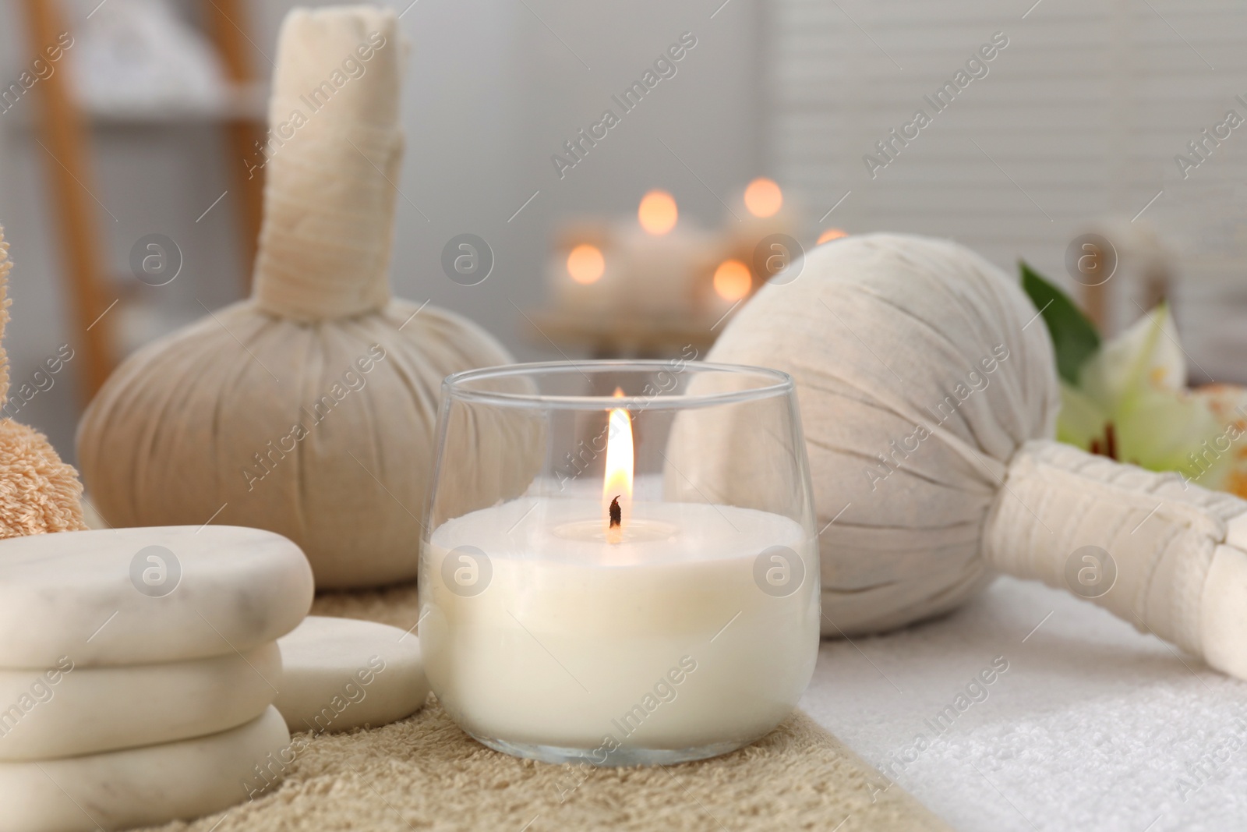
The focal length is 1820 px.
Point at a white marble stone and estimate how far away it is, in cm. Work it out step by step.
Location: (348, 675)
Edges: (282, 679), (423, 671)
Span in the image = sqrt((423 - 282)^2 + (679 - 671)^2) = 141 px
True span ≈ 3.3 cm
Distance = focal length * true span / span in the image = 1820 * 3.3 / 141 = 42.6 cm
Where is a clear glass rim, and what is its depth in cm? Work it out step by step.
Location: (611, 401)
Edges: (442, 386), (793, 386)
Span in the image = 793 - 442 = 351 px
True span ≈ 7.5 cm
Distance = focal length * true span / span in the image = 1820 * 7.5 / 351 = 38.9 cm
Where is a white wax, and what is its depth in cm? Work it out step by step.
Location: (619, 625)
Edges: (421, 625), (817, 625)
Span in the image = 817 - 421 = 396 px
True span ≈ 8.4 cm
Distance = focal length * true span / span in the image = 1820 * 8.4 / 396 = 38.6 cm
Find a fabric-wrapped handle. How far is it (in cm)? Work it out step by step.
Location: (332, 164)
Edges: (317, 318), (344, 6)
Span in the image = sqrt((344 - 317)^2 + (318 - 6)^2) = 313 px
True span ≈ 9.3 cm
Distance = focal length * true span / span in the image = 1820 * 9.3 / 313 = 54.1 cm
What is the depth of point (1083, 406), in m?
0.554
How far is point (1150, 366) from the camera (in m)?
0.552
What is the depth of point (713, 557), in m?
0.381
